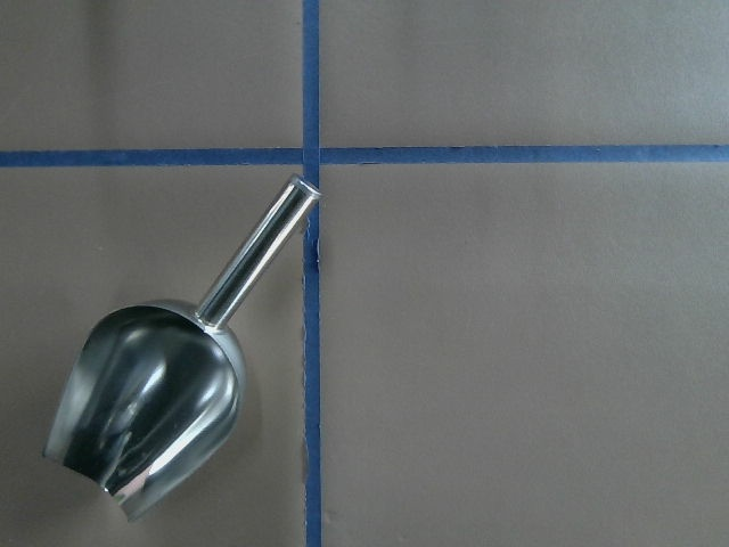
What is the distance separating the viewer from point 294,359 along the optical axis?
0.335m

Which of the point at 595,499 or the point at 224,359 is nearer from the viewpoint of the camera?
the point at 224,359

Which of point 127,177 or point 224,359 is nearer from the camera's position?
point 224,359

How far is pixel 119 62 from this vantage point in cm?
32.6

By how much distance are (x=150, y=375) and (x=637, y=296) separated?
0.968ft

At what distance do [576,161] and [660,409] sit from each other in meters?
0.164

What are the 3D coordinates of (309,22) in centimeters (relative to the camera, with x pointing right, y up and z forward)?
(-3.5, 15.2, 32.1)

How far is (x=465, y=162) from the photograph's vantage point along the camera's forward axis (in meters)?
0.324

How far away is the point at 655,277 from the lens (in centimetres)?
32.5

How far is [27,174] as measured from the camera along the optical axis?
332 mm

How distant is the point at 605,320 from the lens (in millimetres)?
328

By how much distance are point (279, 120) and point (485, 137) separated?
127 millimetres

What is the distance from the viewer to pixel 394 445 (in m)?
0.336

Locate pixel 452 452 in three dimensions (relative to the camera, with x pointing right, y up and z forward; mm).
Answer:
(55, -115, 335)

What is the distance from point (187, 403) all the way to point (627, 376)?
0.268 metres

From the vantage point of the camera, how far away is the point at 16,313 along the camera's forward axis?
33.8cm

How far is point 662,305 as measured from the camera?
0.326 metres

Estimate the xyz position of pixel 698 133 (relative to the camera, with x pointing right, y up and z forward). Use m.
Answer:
(0.202, 0.084, 0.319)

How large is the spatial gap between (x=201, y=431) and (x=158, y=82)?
0.213 metres

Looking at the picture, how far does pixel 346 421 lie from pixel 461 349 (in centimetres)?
8.6

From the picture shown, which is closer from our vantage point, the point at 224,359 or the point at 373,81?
the point at 224,359
